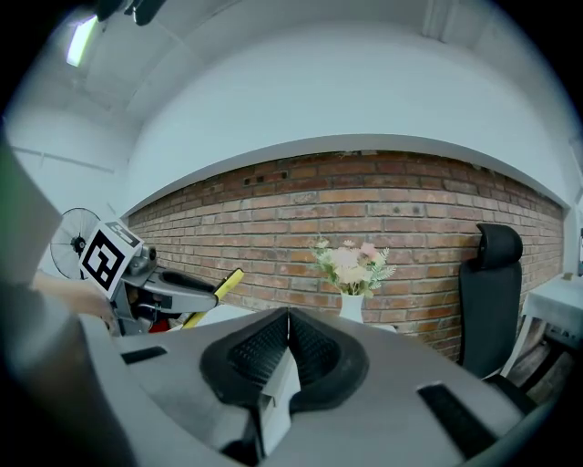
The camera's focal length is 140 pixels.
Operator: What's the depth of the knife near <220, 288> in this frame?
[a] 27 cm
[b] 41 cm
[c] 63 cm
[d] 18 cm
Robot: d
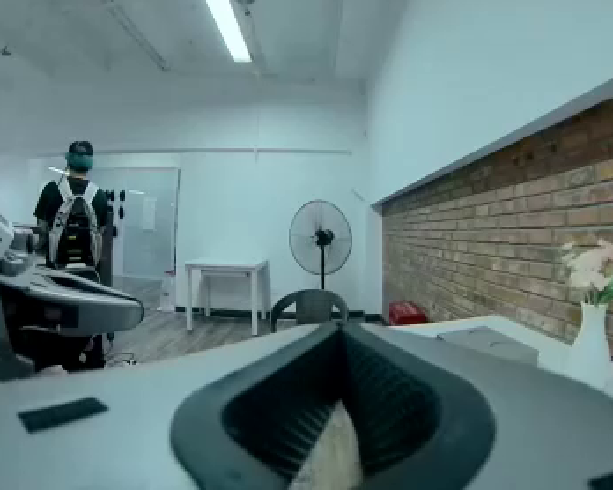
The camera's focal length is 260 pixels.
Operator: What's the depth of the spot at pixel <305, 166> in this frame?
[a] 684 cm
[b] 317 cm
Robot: b
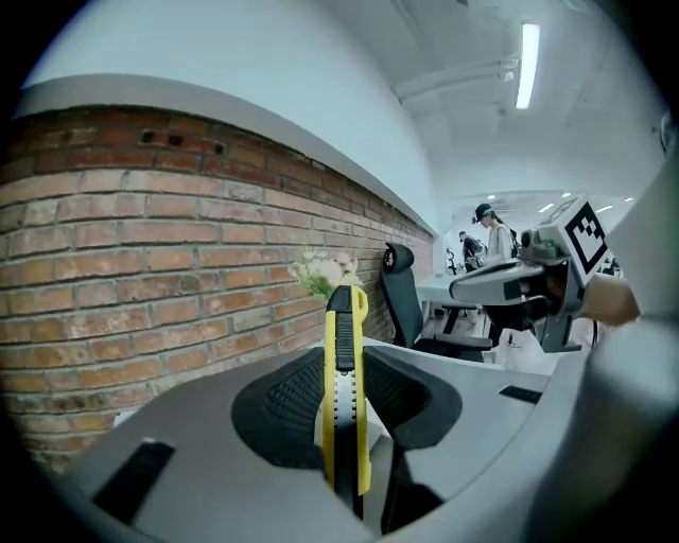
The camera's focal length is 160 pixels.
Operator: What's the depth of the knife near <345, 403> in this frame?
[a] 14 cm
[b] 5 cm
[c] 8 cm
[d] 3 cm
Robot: c
